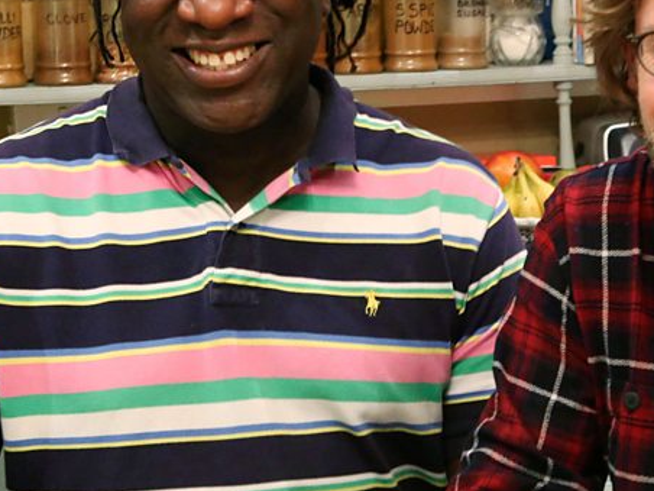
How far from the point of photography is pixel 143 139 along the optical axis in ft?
5.75

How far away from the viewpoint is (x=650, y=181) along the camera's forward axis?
1.55m

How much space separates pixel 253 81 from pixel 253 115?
31 mm

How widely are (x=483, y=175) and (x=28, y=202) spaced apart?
438 millimetres

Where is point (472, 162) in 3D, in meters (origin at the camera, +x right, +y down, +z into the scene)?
(0.14, -0.08, 1.81)

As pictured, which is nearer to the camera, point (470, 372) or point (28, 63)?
point (470, 372)

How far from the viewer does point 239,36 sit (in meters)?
1.74

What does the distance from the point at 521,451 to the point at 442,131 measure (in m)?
1.73

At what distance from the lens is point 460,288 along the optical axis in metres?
1.75

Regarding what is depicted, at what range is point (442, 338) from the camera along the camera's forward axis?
5.69ft

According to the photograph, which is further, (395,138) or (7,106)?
(7,106)

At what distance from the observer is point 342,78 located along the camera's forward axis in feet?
9.42

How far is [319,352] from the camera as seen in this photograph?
1701mm

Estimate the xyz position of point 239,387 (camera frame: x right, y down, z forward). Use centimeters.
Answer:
(-8, 13, 169)

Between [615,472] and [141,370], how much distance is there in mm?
448

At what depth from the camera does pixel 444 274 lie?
68.4 inches

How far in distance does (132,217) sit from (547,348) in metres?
0.42

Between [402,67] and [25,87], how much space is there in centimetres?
59

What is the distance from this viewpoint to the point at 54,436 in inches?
66.7

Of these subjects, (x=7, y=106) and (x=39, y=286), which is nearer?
(x=39, y=286)

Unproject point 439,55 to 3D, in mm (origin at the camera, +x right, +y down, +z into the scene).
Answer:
(183, -310, 2986)
